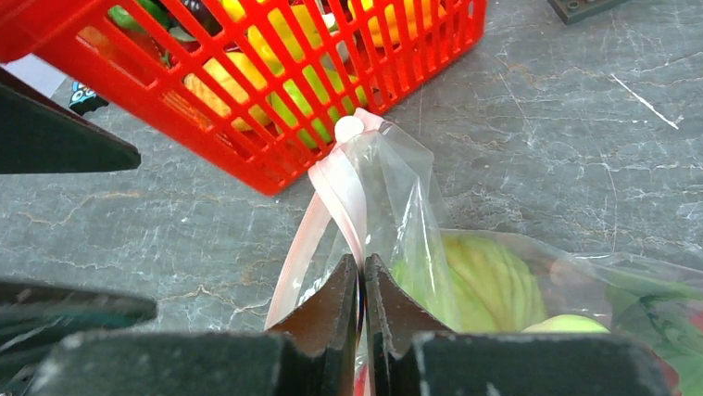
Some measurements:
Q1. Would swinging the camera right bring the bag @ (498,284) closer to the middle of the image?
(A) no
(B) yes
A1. B

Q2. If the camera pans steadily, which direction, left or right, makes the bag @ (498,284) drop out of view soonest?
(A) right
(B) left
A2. B

